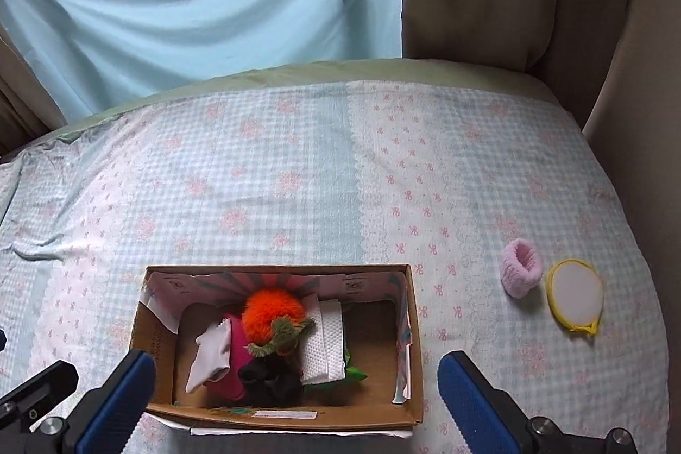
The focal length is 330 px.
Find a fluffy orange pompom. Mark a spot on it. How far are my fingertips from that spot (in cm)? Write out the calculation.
Where the fingertips would meet: at (297, 351), depth ~ 12.9 cm
Fluffy orange pompom: at (271, 303), depth ~ 36.1 cm
Forward = object depth - fingertip depth = 36.1 - 12.9 = 23.2 cm
Right of the fingertips ~ -2.6 cm
Down from the fingertips ~ 1.1 cm
Distance = sqrt(forward**2 + right**2 + down**2) = sqrt(23.2**2 + (-2.6)**2 + 1.1**2) = 23.4 cm
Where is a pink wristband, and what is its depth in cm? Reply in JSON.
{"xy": [522, 263], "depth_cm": 37.6}
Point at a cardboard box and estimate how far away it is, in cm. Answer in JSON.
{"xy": [181, 300], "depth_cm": 43.8}
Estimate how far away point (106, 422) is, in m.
0.074
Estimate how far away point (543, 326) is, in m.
0.356
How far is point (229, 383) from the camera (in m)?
0.366
